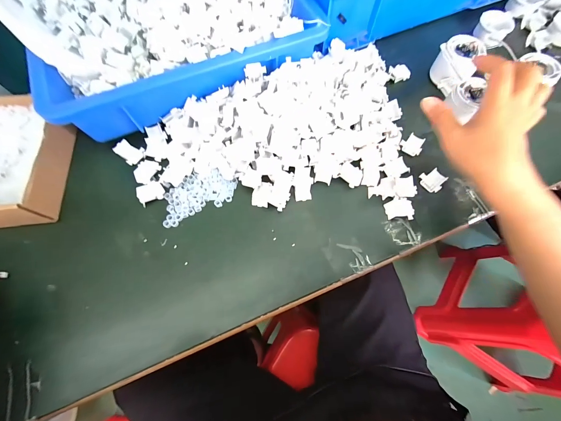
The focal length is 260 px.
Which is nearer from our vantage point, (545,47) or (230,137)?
(230,137)

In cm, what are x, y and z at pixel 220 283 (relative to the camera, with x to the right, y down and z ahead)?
(-7.3, 8.8, 31.2)

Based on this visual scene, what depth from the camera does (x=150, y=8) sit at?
0.360 meters

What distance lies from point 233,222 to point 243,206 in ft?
0.080

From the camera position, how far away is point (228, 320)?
293mm

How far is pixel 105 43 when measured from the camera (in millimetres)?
373

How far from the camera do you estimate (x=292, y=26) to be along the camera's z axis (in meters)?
0.356

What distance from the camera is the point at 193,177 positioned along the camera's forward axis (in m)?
0.354

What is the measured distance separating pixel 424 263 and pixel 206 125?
3.393 ft

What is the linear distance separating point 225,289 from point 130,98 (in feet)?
0.924

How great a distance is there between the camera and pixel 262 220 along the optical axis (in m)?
0.338

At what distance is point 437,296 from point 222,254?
91.8 centimetres

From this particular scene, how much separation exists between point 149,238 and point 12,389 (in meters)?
0.197

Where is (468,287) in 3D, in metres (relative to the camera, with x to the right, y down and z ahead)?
(0.603, 0.248, 0.815)

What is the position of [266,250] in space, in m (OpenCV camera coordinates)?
(-0.018, 0.051, 0.325)

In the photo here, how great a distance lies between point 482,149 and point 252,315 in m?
0.306

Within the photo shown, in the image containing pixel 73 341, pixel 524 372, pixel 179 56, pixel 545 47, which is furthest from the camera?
pixel 524 372

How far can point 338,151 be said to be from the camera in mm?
350

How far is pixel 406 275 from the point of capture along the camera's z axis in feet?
3.482

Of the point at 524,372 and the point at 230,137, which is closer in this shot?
the point at 230,137

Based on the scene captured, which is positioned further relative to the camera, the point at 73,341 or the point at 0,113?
the point at 0,113

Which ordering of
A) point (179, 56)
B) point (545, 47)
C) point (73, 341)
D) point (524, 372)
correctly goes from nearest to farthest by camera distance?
point (73, 341) < point (179, 56) < point (545, 47) < point (524, 372)

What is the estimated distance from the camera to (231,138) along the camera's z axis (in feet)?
1.117
